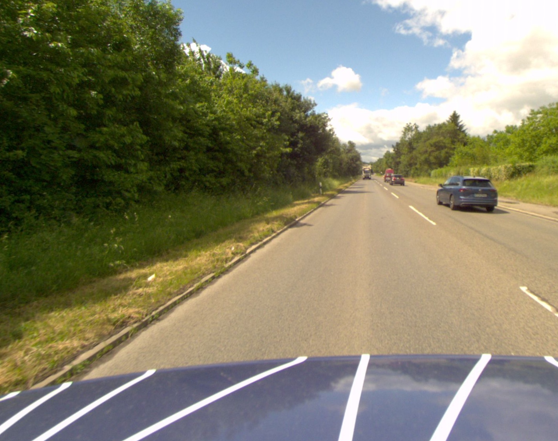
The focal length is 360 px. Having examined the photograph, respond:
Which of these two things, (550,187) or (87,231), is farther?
(550,187)

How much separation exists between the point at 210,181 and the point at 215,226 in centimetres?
528

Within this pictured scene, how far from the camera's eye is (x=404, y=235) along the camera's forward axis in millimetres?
9041

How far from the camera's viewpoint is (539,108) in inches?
1194

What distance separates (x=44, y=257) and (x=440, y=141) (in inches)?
2508

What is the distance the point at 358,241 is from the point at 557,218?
7.97m

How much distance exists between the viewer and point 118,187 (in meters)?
9.92

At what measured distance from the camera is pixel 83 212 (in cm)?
1017

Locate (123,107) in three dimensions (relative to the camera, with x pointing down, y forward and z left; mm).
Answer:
(-3107, 10697, 4025)

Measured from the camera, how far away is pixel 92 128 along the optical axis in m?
10.3

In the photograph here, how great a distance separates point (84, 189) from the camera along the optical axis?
1168cm

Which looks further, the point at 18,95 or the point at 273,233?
the point at 273,233

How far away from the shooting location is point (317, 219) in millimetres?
13484

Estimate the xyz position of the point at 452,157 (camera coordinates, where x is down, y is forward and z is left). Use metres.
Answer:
(-10.61, 55.80, -29.77)

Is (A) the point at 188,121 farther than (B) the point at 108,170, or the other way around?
(A) the point at 188,121

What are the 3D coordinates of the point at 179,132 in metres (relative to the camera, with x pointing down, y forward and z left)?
(-2.95, 12.70, 3.09)

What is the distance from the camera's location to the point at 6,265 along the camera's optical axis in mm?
7449

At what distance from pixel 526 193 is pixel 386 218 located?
48.7 feet

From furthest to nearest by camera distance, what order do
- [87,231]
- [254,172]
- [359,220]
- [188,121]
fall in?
[254,172], [188,121], [359,220], [87,231]

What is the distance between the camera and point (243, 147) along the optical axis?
1656cm

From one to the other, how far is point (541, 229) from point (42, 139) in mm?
12419

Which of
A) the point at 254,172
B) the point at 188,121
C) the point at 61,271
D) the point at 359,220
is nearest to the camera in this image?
the point at 61,271

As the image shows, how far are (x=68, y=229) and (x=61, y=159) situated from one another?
1.90m
